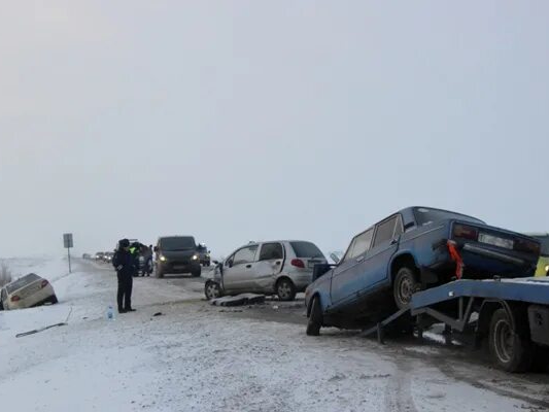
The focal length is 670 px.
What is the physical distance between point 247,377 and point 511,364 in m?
2.99

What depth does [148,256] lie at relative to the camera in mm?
39177

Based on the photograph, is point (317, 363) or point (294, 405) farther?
point (317, 363)

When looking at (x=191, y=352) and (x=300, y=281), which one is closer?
(x=191, y=352)

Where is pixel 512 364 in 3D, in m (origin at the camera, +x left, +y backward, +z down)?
(-2.64, -7.46, 1.75)

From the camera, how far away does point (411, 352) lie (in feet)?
31.5

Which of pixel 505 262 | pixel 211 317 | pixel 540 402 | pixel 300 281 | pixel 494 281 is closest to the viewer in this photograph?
pixel 540 402

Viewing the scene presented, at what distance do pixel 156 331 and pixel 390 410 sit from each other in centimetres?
727

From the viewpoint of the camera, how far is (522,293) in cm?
698

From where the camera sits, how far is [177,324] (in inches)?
529

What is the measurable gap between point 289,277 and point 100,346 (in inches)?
297

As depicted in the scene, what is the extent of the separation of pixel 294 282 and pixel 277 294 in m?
0.74

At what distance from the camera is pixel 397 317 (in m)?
9.97

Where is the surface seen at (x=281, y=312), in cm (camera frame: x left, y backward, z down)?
(-17, -1572, 251)

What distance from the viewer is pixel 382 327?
10.5 meters

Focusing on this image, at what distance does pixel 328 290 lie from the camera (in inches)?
464

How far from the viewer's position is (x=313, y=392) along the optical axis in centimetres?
699

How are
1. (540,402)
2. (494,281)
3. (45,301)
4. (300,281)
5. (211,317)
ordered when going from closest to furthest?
(540,402) → (494,281) → (211,317) → (300,281) → (45,301)

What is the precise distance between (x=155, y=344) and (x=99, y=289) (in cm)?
1546

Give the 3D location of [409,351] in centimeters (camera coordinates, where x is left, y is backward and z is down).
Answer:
(-195, -971, 211)

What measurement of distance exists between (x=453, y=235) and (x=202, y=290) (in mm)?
16177

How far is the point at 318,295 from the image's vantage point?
1207cm
